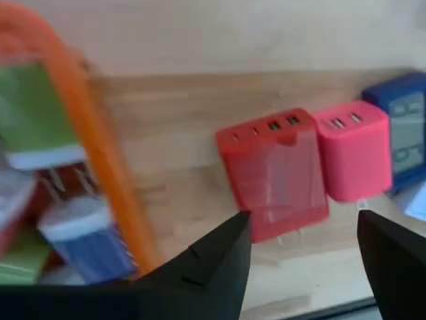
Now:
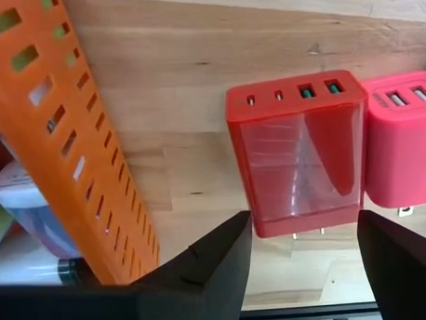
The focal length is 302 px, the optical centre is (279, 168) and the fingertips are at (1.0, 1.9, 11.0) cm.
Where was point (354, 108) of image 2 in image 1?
[309, 133]
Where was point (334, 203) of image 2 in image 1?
[307, 206]
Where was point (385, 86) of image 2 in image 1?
[328, 115]
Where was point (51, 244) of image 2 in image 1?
[83, 272]
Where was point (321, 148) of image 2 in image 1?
[290, 165]
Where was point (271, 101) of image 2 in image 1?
[249, 135]
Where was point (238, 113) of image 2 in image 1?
[227, 147]
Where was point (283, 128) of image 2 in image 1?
[261, 154]
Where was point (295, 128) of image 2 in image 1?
[270, 152]
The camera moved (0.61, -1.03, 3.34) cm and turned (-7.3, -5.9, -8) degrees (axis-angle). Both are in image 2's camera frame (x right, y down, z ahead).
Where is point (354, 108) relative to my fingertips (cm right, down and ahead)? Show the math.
Match in image 1: (309, 133)
Lens distortion: small
Without the rotation = (309, 133) rotated by (7.3, 5.9, 8) degrees = (349, 99)
Parallax in y = 99 − 108 = -9 px, too small to triangulate
Depth ≈ 9.2 cm
Right of the camera = (x − centre x) × depth ÷ focal length = (354 − 279) × 9.2 ÷ 302 = 2.3 cm
Down from the camera = (y − centre y) × depth ÷ focal length = (108 − 168) × 9.2 ÷ 302 = -1.8 cm
From the fingertips = (right, down, depth) − fingertips = (2.3, -1.8, 9.2) − (1.0, 1.9, 11.0) = (1.3, -3.7, -1.8) cm
Between the fingers? no
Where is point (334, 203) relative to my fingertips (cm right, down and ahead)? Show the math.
Match in image 1: (307, 206)
Lens distortion: small
Without the rotation = (307, 206) rotated by (7.3, 5.9, 8) degrees = (335, 173)
Parallax in y = 173 − 203 = -30 px
Pixels from centre = 173 − 168 = 5 px
Depth = (focal length × move down − pixels from centre × move ahead) ÷ parallax = (302 × (-1.03) − 5 × 3.34) ÷ (-30) = (-311.06 − 16.7) ÷ (-30) = -327.76 ÷ (-30) = 10.9 cm
Right of the camera = (x − centre x) × depth ÷ focal length = (334 − 279) × 10.9 ÷ 302 = 2.0 cm
Down from the camera = (y − centre y) × depth ÷ focal length = (203 − 168) × 10.9 ÷ 302 = 1.3 cm
From the fingertips = (right, down, depth) − fingertips = (2.0, 1.3, 10.9) − (1.0, 1.9, 11.0) = (1.0, -0.6, -0.1) cm
Between the fingers? yes
